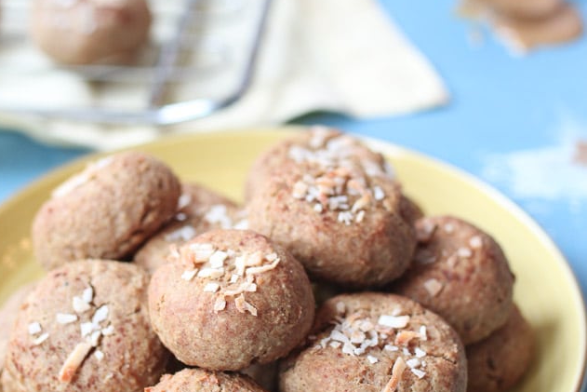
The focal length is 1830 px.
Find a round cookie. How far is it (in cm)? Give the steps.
Position in the image: (376, 375)
Edge pixels: (279, 391), (464, 358)
Apparent span = √((464 - 279)² + (391 - 358)²) = 188 px
Actual span ≈ 5.0 cm
Distance from the camera = focal length · actual span / apparent span = 1830 · 5.0 / 188 = 48.7 cm
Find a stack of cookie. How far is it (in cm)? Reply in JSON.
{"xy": [258, 339], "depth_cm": 48.0}
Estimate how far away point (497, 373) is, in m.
0.530
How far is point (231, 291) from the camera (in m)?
0.482
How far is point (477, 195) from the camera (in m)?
0.602
